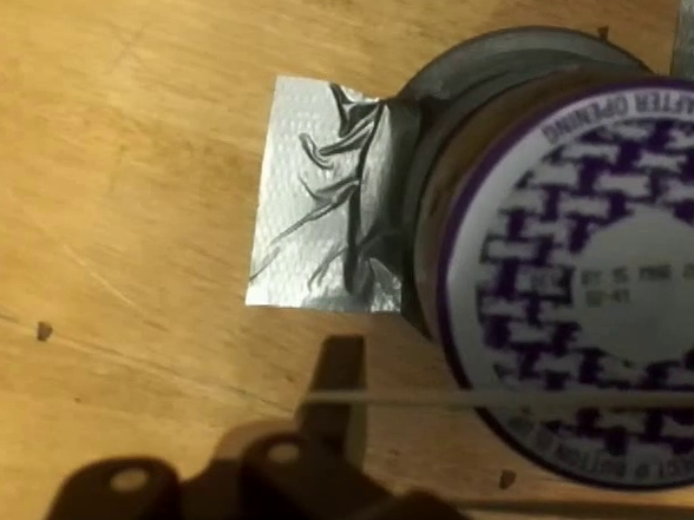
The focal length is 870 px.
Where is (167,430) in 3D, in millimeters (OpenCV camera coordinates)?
(-56, 54, 282)

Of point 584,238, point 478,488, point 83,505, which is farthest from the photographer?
point 478,488

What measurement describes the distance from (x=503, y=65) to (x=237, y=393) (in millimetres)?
130

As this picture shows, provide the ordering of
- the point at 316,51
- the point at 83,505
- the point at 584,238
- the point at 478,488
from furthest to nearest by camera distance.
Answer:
the point at 478,488
the point at 316,51
the point at 584,238
the point at 83,505

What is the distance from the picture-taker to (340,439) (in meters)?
0.128

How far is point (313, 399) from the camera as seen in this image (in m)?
0.133

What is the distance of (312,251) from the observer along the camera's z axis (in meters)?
0.269

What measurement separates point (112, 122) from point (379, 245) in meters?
0.088

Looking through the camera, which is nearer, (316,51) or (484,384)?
(484,384)

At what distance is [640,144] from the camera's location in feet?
0.438

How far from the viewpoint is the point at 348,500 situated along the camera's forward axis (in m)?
0.103

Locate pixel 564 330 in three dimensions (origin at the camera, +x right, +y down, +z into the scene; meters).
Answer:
(0.036, 0.012, 0.139)

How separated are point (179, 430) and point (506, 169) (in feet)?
0.584

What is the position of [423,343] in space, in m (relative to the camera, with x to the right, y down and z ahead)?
(0.024, 0.026, 0.272)

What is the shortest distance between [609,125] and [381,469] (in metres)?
0.175

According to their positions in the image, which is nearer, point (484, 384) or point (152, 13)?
point (484, 384)

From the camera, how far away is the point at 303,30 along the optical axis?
259 mm

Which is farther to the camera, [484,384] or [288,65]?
[288,65]

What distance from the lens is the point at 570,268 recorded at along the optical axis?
0.138m

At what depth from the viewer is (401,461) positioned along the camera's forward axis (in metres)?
0.281

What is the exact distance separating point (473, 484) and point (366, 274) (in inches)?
3.08

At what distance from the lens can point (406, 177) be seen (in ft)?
0.850

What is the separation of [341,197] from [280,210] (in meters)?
0.019
